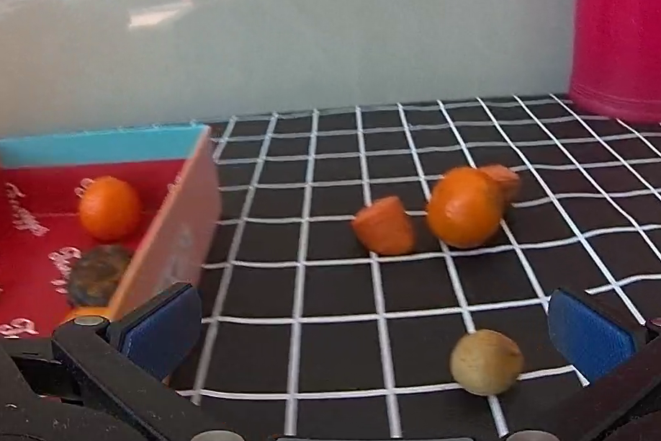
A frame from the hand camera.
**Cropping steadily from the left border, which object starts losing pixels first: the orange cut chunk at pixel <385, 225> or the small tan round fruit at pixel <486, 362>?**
The orange cut chunk

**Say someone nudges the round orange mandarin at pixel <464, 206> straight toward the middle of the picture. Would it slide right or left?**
Left

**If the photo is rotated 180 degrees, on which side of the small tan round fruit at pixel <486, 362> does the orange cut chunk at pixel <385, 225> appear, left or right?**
Right

